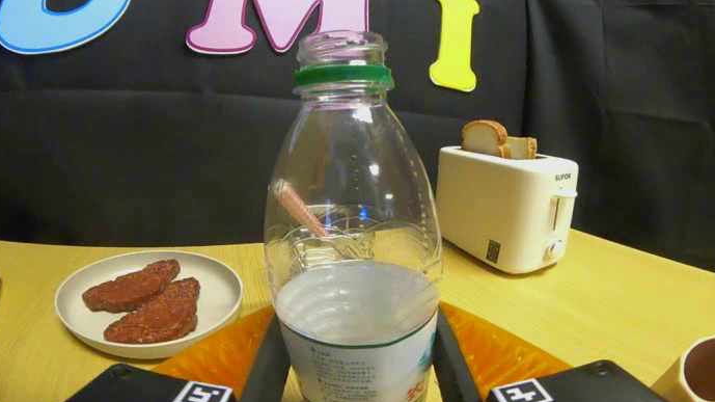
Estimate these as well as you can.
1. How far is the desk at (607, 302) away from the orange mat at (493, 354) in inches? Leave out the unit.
13.1
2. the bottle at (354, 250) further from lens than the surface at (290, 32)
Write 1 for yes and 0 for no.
0
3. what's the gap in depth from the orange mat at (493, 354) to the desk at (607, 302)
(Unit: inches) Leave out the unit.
8.1
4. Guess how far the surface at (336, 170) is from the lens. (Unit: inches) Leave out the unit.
3.8
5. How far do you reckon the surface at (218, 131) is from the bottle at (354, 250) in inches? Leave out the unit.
17.1
